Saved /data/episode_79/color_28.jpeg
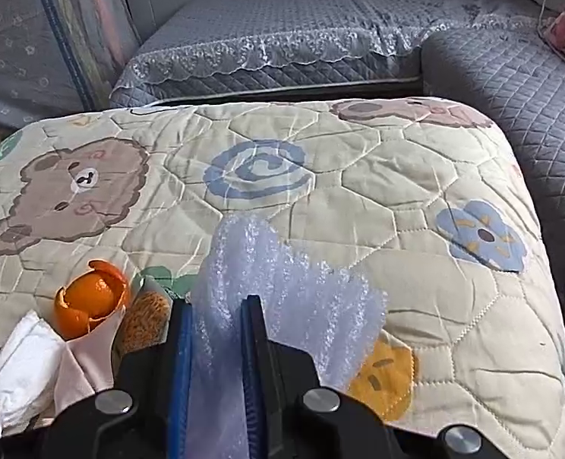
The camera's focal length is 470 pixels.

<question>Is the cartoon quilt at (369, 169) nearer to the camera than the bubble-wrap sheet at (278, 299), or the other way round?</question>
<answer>the bubble-wrap sheet</answer>
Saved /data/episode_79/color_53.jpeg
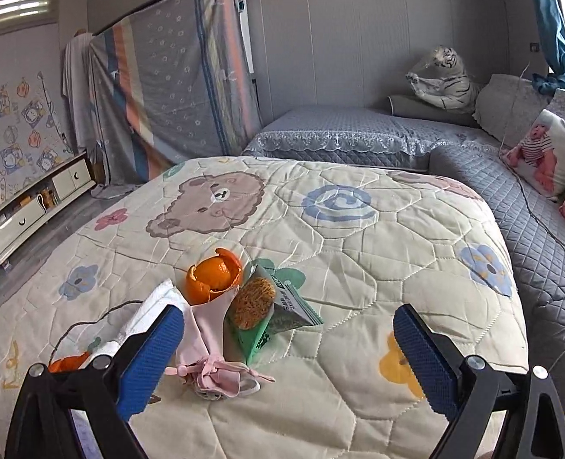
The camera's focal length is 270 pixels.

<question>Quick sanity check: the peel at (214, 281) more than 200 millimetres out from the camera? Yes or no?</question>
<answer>yes</answer>
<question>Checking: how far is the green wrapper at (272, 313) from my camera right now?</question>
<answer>196 millimetres</answer>
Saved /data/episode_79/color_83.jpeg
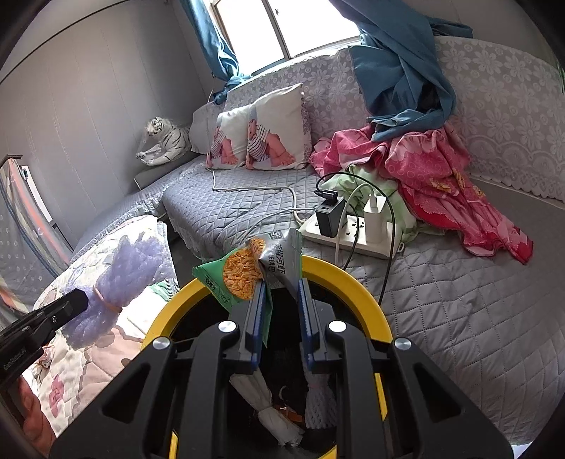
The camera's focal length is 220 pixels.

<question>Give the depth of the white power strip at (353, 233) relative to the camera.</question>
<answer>383 millimetres</answer>
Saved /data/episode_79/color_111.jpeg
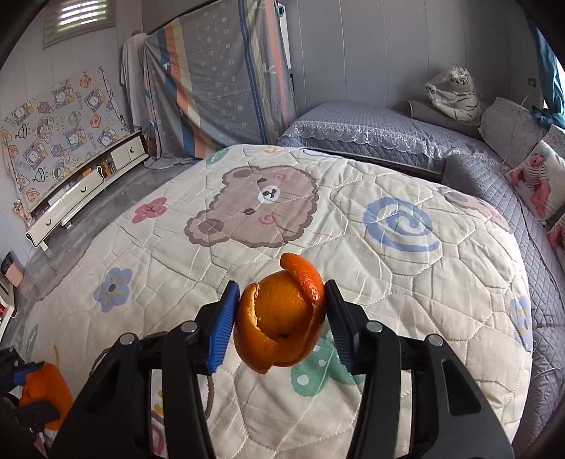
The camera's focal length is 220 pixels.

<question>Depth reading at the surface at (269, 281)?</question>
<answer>115 millimetres</answer>
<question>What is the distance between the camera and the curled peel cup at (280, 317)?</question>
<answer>104 millimetres</answer>
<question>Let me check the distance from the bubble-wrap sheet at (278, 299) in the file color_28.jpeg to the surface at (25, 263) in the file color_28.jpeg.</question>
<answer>367 millimetres</answer>
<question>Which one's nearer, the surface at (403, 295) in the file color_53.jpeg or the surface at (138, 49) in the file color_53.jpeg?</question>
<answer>the surface at (403, 295) in the file color_53.jpeg</answer>
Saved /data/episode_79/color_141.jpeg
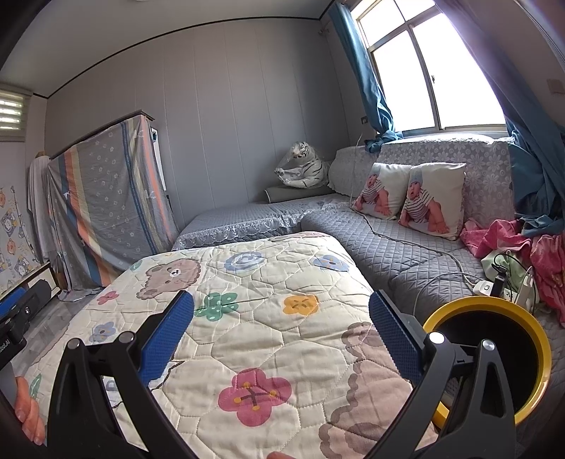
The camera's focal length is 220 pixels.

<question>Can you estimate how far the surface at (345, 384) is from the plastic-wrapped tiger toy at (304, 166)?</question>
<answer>2260 millimetres</answer>
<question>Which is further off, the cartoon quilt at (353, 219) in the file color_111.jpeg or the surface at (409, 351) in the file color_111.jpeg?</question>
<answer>the cartoon quilt at (353, 219) in the file color_111.jpeg</answer>
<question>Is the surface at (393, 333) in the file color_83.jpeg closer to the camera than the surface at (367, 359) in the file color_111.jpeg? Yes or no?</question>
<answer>no</answer>
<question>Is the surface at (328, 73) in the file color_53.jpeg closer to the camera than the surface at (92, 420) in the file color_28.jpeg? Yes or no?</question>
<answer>no</answer>
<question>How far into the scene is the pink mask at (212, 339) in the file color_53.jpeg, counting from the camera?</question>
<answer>199 millimetres</answer>
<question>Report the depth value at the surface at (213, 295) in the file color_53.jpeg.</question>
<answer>259 millimetres</answer>
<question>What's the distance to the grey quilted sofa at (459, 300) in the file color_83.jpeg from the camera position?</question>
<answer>223 millimetres</answer>
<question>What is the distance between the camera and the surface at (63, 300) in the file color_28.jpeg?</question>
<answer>328 millimetres</answer>
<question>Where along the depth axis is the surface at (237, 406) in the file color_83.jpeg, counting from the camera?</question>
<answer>263 millimetres</answer>
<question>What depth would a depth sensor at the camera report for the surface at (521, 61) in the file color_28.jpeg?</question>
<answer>982 millimetres</answer>
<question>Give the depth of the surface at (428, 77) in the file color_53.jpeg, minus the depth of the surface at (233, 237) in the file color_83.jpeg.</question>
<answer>951 millimetres</answer>
